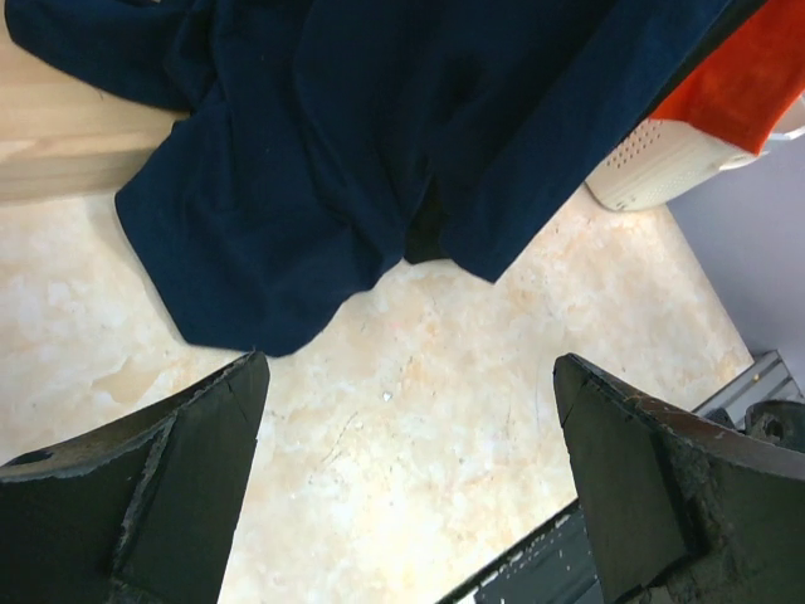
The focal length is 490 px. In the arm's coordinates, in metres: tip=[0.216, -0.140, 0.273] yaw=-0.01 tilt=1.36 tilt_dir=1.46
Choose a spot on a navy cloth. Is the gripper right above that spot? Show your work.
Navy cloth: at (272, 208)
Where the gripper would land: (261, 474)
Gap right in the picture ≈ -0.029 m (as if seen from straight overhead; perspective puts the point's pixel right of the landing spot)
Gap up in the picture ≈ 0.191 m
Picture right, in the arm's axes = (cos(yaw), sin(yaw)) = (cos(-0.01), sin(-0.01)) = (1.000, -0.010)
Picture up, in the arm's axes = (-sin(yaw), cos(yaw)) = (0.010, 1.000)
Move = gap right * picture right + gap up * picture up = -0.029 * (1.000, -0.010) + 0.191 * (0.010, 1.000) = (-0.027, 0.191) m
New position = tip + move = (0.216, -0.140) + (-0.027, 0.191) = (0.189, 0.051) m
Length of the move = sqrt((-0.027)^2 + 0.191^2) = 0.193 m
Lined up (within 0.02 m)? 0.193 >= 0.02, so no
